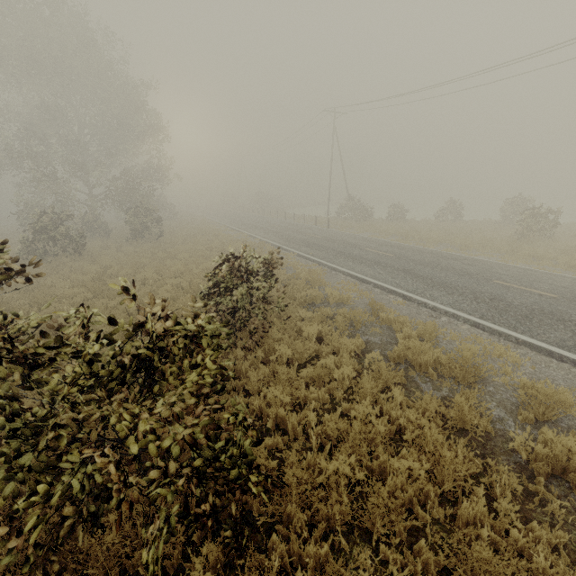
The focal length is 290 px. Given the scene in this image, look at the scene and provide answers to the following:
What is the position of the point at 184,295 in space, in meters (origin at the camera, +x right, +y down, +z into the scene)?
(-4.10, 0.30, 11.46)

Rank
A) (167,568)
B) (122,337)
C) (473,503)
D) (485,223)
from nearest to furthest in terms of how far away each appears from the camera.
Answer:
(167,568)
(473,503)
(122,337)
(485,223)

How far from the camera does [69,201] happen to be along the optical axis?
2511 centimetres

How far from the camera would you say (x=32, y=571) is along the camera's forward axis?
113 inches

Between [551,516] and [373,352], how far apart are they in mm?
3539

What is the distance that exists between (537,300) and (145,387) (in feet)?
37.5

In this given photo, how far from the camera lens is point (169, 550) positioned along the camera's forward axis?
3346mm

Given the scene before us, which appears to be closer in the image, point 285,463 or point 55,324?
point 285,463

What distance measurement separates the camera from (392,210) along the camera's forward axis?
30078mm

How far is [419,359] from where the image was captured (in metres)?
6.27

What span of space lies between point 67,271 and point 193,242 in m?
8.28

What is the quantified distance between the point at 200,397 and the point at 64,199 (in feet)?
98.5

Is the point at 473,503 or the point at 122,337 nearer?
the point at 473,503

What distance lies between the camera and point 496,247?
17.6m

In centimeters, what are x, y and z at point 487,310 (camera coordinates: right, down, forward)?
(608, 70, 878)

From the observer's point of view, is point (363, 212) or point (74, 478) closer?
point (74, 478)

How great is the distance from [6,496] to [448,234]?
25450mm

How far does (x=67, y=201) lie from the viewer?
2492cm

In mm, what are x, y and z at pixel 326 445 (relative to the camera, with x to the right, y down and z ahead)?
(604, 2496, 4551)

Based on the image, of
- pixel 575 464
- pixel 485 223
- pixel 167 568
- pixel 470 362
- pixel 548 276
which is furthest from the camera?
pixel 485 223

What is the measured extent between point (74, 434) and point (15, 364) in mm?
1079

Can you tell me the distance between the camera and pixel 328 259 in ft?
51.1
